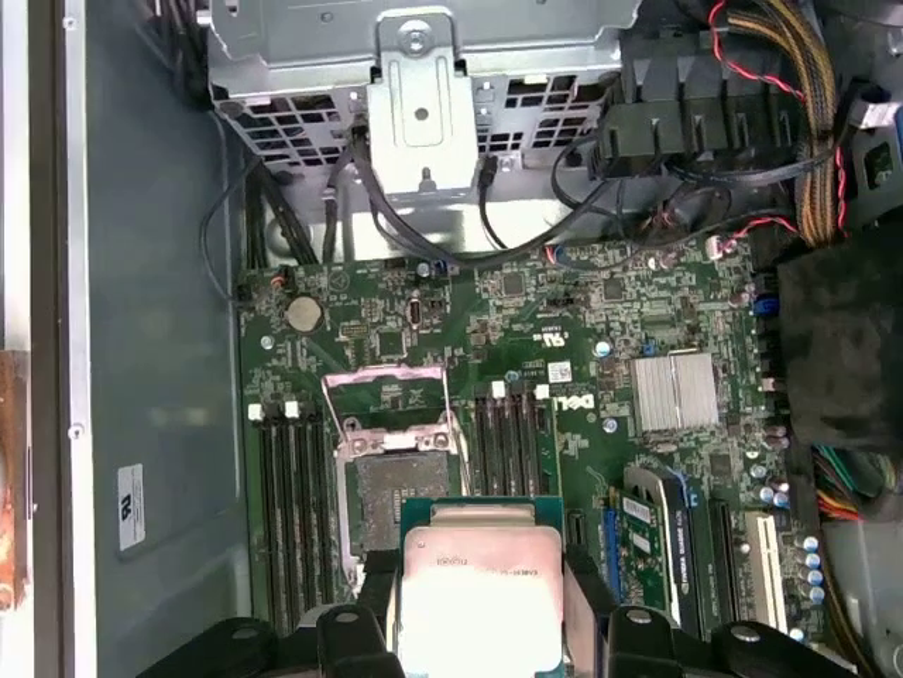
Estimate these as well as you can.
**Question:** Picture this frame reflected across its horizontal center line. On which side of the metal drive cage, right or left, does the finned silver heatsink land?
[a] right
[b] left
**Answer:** [a]

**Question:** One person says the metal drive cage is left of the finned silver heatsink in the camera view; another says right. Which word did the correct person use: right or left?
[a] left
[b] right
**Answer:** [a]

